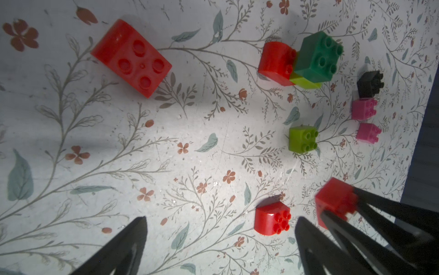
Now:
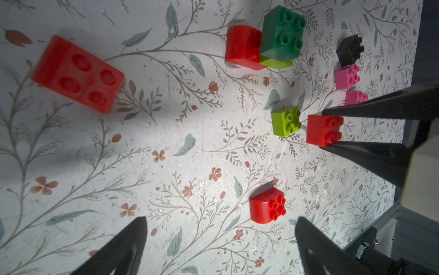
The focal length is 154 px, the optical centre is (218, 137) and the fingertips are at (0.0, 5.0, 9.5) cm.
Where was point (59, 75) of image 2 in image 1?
[119, 55]
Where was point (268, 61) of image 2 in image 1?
[299, 79]
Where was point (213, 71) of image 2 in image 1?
[245, 79]
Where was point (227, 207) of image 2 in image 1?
[234, 212]
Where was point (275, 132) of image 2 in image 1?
[290, 148]
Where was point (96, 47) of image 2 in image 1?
[149, 37]
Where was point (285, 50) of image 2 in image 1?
[318, 72]
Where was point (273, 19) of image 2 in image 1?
[313, 42]
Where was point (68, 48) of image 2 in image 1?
[131, 33]
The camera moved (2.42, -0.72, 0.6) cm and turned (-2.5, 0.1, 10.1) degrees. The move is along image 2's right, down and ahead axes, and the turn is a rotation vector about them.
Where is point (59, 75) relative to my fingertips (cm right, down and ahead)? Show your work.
Same point in image 1: (119, 55)
Lens distortion: small
Corrected for the turn = (119, 55) rotated by (2.5, -0.1, -10.1) degrees = (103, 65)
Shift in x = 103 - 59 = 44 px
Pixels from centre = 103 - 218 = -115 px
Depth = (focal length · move right - pixels from centre · move ahead) / shift = (154 · 2.42 - (-115) · 0.6) / 44 = (372.68 - (-69)) / 44 = 441.68 / 44 = 10.0 cm
Right of the camera ≈ -10.4 cm
Down from the camera ≈ -3.8 cm
From the fingertips = (right, down, depth) - fingertips = (-10.4, -3.8, 10.0) - (0.0, 5.0, 9.5) = (-10.4, -8.8, 0.5) cm
Between the fingers? no
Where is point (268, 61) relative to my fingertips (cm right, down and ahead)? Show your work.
Same point in image 1: (299, 79)
Lens distortion: small, but non-square pixels can throw off triangulation
Depth ≈ 16.1 cm
Right of the camera ≈ 5.2 cm
Down from the camera ≈ -7.4 cm
From the fingertips = (right, down, depth) - fingertips = (5.2, -7.4, 16.1) - (0.0, 5.0, 9.5) = (5.2, -12.4, 6.6) cm
Between the fingers? no
